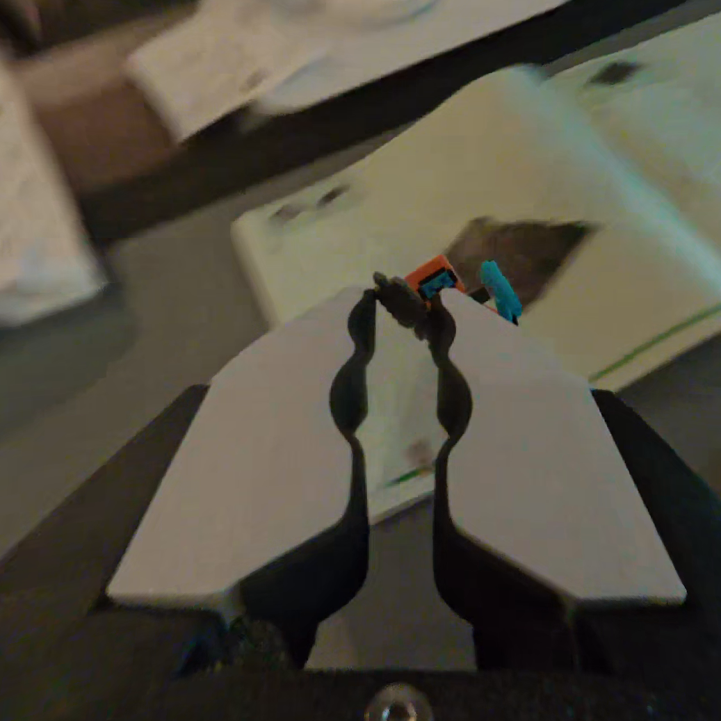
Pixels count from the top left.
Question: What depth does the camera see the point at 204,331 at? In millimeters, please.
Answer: The depth of the point at 204,331 is 271 mm.

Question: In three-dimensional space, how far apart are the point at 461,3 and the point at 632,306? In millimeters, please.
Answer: distance from the point at 461,3 to the point at 632,306 is roughly 255 mm

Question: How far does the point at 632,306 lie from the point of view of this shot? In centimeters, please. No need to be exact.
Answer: The point at 632,306 appears at a camera distance of 22 cm.

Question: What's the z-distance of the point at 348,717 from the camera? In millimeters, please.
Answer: The range from the camera to the point at 348,717 is 51 mm.

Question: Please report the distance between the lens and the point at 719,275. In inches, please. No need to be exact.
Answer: The range from the camera to the point at 719,275 is 9 in.

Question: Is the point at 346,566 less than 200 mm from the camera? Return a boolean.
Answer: True

